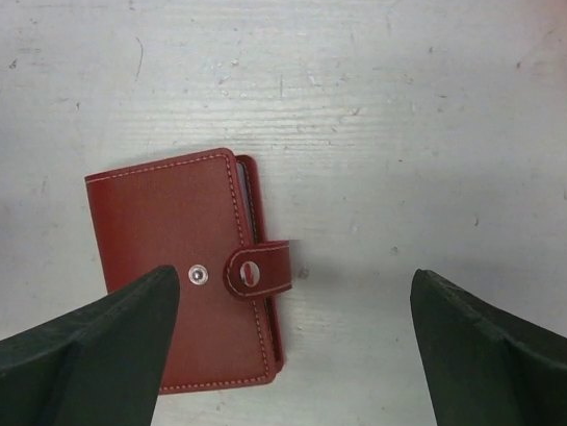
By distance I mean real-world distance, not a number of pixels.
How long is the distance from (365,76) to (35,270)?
19.0 cm

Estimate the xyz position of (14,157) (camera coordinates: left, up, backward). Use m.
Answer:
(0.134, 0.027, -0.231)

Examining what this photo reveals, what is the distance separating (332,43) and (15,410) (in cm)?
18.1

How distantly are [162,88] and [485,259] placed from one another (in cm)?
16.8

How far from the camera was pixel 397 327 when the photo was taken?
207mm

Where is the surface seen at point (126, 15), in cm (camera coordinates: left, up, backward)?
(7.3, 9.2, -21.4)

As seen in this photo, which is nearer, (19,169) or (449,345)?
(449,345)

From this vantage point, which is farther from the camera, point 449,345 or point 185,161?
point 185,161

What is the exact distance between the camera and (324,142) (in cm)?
20.5

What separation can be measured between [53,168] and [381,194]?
16.0 cm

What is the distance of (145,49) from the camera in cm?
21.4

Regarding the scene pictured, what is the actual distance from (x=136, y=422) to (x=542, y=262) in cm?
17.5

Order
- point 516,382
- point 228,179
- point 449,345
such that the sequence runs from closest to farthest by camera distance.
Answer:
point 516,382 → point 449,345 → point 228,179

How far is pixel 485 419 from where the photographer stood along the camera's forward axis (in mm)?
89

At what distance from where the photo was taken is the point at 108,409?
0.096 metres

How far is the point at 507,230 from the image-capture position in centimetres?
19.5

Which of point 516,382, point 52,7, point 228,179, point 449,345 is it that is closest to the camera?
point 516,382

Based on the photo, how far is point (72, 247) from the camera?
23.0cm

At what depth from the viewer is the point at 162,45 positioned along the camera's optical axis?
0.213 m

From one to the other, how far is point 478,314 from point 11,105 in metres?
0.232

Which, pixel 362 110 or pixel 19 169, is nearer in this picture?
pixel 362 110

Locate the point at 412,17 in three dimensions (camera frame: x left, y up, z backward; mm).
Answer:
(-56, 85, -194)

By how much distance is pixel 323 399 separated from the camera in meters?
0.217
